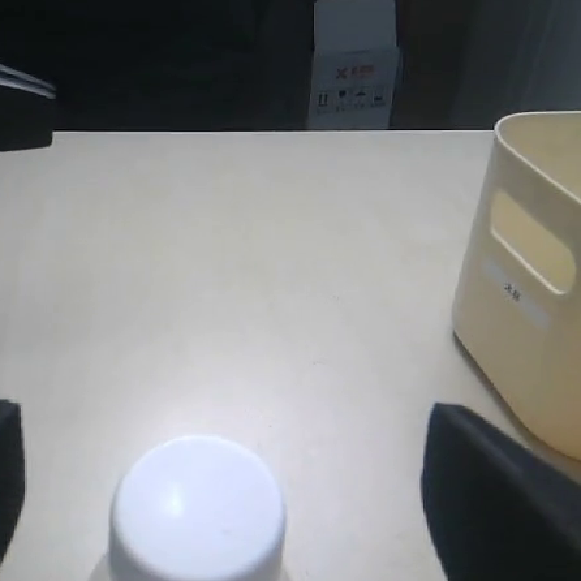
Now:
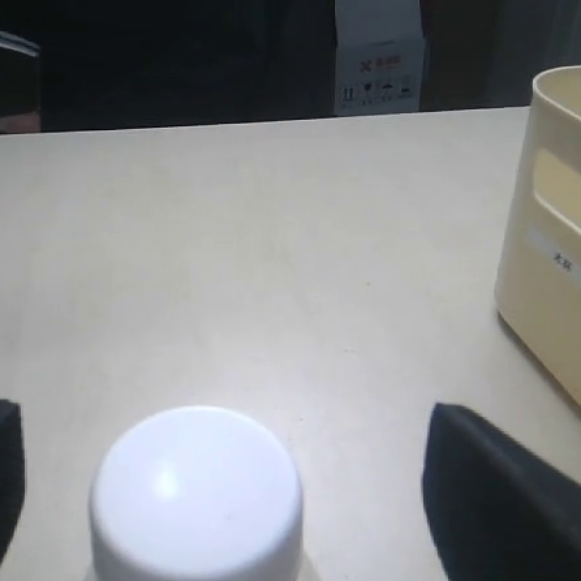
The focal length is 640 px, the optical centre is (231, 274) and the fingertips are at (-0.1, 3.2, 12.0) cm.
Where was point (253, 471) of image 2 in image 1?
[246, 493]
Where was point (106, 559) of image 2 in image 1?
[125, 566]
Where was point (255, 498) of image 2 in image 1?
[248, 516]
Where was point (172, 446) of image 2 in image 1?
[179, 471]
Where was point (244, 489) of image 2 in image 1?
[238, 508]
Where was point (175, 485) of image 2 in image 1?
[183, 505]
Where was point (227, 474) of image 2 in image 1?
[225, 496]
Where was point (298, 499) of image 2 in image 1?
[283, 517]
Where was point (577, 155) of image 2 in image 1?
[530, 200]
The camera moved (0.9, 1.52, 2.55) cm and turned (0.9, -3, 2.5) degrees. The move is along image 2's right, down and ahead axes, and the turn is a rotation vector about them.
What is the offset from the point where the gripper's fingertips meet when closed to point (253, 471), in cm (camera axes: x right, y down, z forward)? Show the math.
Same point in image 1: (246, 493)
Lens distortion: small
Corrected for the turn = (246, 493) rotated by (-0.9, 3, -2.5) degrees = (290, 503)
Disparity in x = 290 - 253 = 37 px
Pixels from centre = 290 - 231 = 59 px
Depth = (focal length * move right - pixels from centre * move ahead) / disparity = (640 * 0.9 - 59 * 2.55) / 37 = (576 - 150.45) / 37 = 425.55 / 37 = 11.5 cm
Right of the camera = (x - centre x) * depth / focal length = (253 - 231) * 11.5 / 640 = 0.4 cm
Down from the camera = (y - centre y) * depth / focal length = (471 - 274) * 11.5 / 640 = 3.5 cm
Offset = (right, down, depth) - fingertips = (0.4, 3.5, 11.5) - (-0.1, 3.2, 12.0) = (0.5, 0.3, -0.5) cm
If I closed now, would that point be between the fingertips? yes
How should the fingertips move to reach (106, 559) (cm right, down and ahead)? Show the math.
Same point in image 1: (125, 566)
Lens distortion: small
Corrected for the turn = (125, 566) rotated by (-0.9, 3, -2.5) degrees = (172, 580)
Disparity in x = 172 - 106 = 66 px
Pixels from centre = 172 - 231 = -59 px
Depth = (focal length * move right - pixels from centre * move ahead) / disparity = (640 * 0.9 - (-59) * 2.55) / 66 = (576 - (-150.45)) / 66 = 726.45 / 66 = 11.0 cm
Right of the camera = (x - centre x) * depth / focal length = (106 - 231) * 11.0 / 640 = -2.1 cm
Down from the camera = (y - centre y) * depth / focal length = (559 - 274) * 11.0 / 640 = 4.9 cm
Offset = (right, down, depth) - fingertips = (-2.1, 4.9, 11.0) - (-0.1, 3.2, 12.0) = (-2.0, 1.7, -1.0) cm
If I closed now, would that point be between the fingertips? maybe
